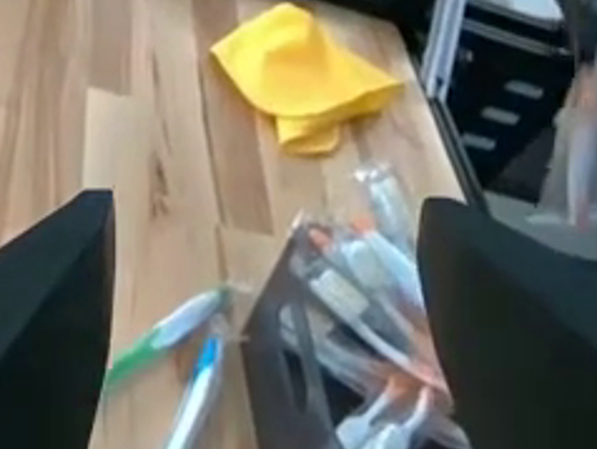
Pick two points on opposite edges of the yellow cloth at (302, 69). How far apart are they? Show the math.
True span ≈ 11.3 cm
Edge pixels: (257, 16), (346, 121)
Span in the image = √((346 − 257)² + (121 − 16)²) = 138 px
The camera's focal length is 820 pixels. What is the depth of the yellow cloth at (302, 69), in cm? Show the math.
Distance from the camera = focal length × true span / span in the image = 820 × 11.3 / 138 = 67.1 cm
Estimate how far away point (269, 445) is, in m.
0.417
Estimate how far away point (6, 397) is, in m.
0.064
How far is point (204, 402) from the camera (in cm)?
43.1
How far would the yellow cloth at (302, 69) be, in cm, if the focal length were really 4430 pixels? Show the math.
Distance from the camera = focal length × true span / span in the image = 4430 × 11.3 / 138 = 362.7 cm
